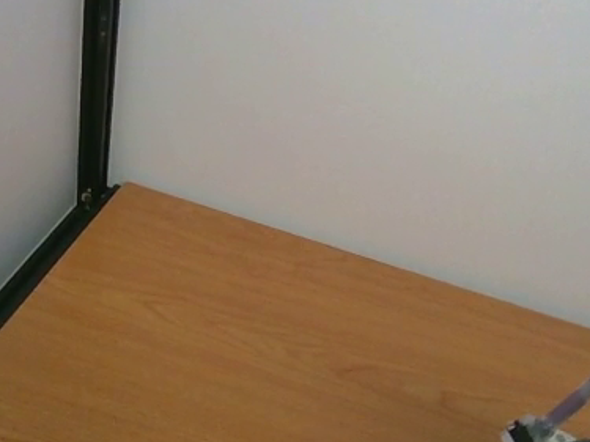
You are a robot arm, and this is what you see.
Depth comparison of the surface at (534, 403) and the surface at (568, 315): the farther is the surface at (568, 315).
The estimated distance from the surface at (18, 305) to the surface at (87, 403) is 17.3 centimeters.
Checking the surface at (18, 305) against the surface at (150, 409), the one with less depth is the surface at (150, 409).
